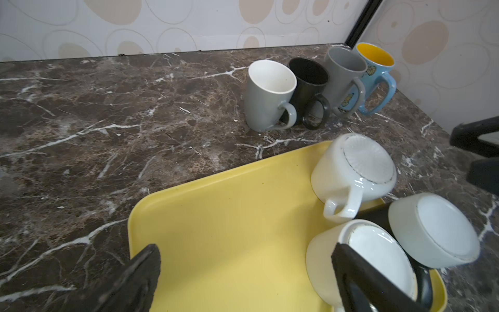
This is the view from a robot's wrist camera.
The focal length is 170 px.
Left/right direction to push the white mug near x=354, y=173 to the grey mug near x=279, y=79: left.
Toward the white mug near x=354, y=173, the grey mug near x=279, y=79 must move in the image in this vertical direction: down.
Given the location of the yellow tray near x=232, y=225, the move that brings the handle near x=319, y=98 there in camera terms is 150 millimeters left, 190 millimeters down and 64 millimeters back.
